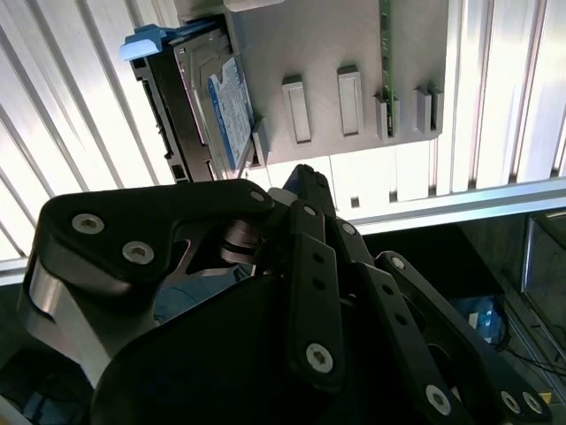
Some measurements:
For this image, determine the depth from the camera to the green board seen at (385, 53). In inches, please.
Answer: 11.0
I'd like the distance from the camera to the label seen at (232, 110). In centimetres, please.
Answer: 23.6
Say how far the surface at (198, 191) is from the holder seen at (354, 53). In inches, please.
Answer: 9.2
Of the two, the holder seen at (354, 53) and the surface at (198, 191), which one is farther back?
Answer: holder seen at (354, 53)
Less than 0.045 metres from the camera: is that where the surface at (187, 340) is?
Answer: no
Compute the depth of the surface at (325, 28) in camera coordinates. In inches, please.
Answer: 10.9
